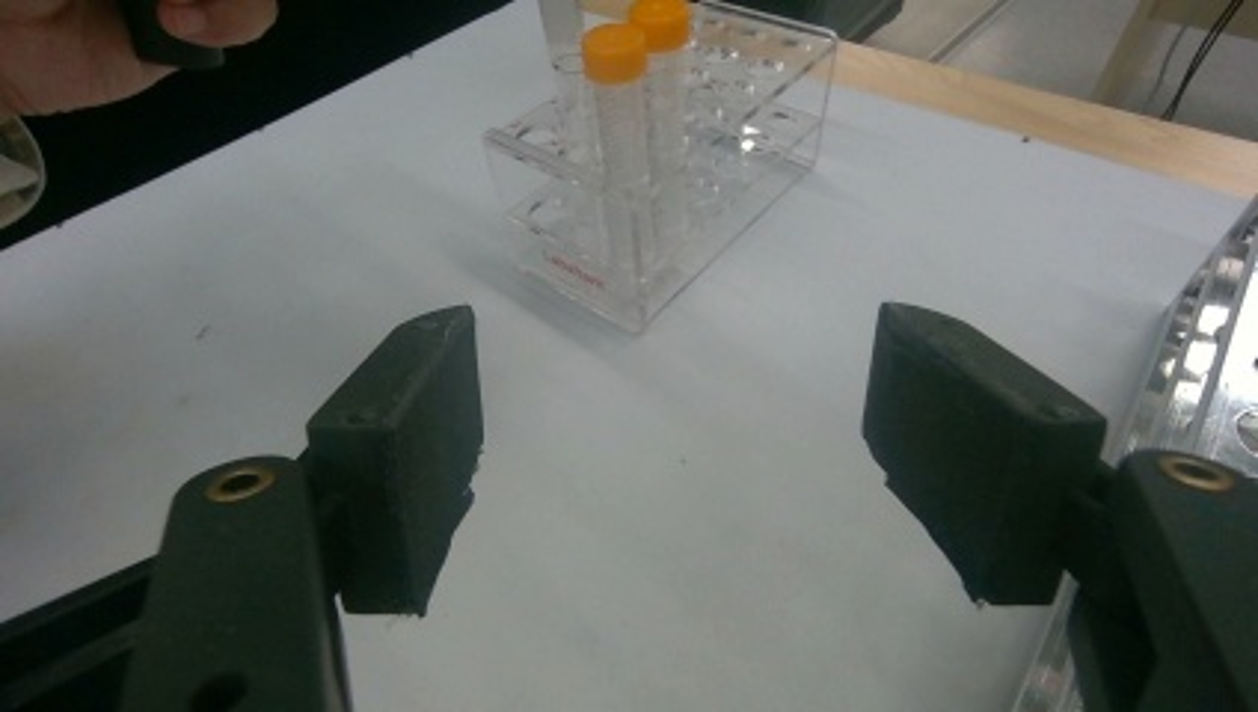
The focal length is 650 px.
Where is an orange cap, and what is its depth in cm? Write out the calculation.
Position in the image: (612, 43)
Edge pixels: (583, 53), (645, 53)
Size in pixels = 645 - 583 = 62 px
True size: about 2.0 cm
Depth = focal length * true size / size in pixels = 650 * 2.0 / 62 = 21.0 cm
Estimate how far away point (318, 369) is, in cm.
28.3
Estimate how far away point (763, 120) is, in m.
0.333
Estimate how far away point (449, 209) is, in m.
0.353
